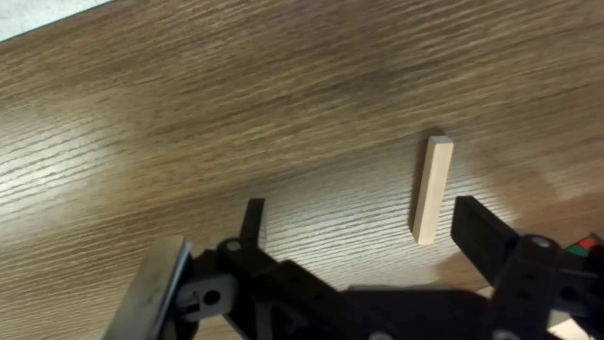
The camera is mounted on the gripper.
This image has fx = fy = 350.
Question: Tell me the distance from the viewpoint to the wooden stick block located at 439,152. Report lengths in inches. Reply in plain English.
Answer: Along the camera's viewing axis, the wooden stick block located at 439,152 is 7.4 in out.

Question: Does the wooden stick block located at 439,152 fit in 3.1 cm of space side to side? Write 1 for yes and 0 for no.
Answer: 1

